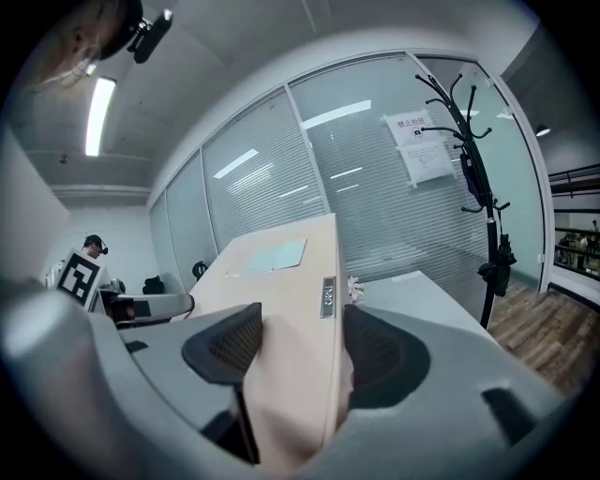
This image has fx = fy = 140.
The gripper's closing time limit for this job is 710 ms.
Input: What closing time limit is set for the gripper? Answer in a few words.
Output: 710 ms
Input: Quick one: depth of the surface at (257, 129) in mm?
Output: 971
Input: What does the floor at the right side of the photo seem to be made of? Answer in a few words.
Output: Wood or wood-look planks
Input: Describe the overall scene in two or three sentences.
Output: A fisheye view from a gripper shows its two dark pads on either side of a pale, box-like object in an indoor office space. Behind it are glass partitions with blinds and posted paper, with a black coat stand to the right. A person wearing dark headgear is in the background on the left.
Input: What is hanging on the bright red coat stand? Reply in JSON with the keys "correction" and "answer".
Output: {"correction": "The coat stand is black, not bright red.", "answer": "Some dark items hang on it."}
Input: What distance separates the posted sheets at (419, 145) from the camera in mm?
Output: 590
